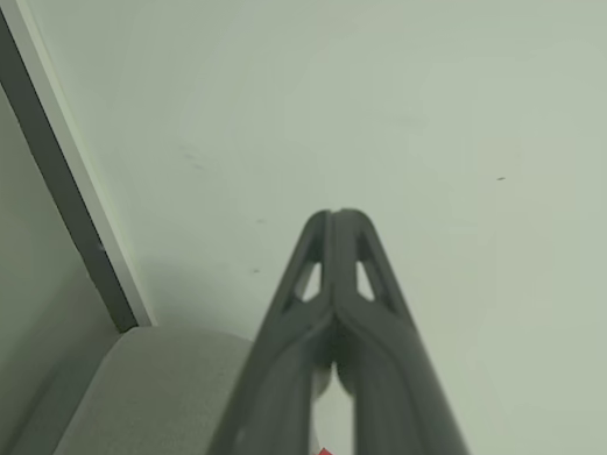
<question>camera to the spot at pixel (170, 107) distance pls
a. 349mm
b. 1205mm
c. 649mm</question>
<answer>c.</answer>
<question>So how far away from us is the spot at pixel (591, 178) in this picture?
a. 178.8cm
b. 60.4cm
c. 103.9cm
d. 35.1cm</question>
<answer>b.</answer>
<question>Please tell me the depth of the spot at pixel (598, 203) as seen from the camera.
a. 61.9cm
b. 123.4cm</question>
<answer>a.</answer>
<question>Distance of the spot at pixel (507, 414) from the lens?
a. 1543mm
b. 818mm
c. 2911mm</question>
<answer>b.</answer>
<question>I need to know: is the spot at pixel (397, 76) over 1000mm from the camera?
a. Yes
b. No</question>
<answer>b.</answer>
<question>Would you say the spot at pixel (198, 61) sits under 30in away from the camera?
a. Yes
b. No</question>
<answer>a.</answer>
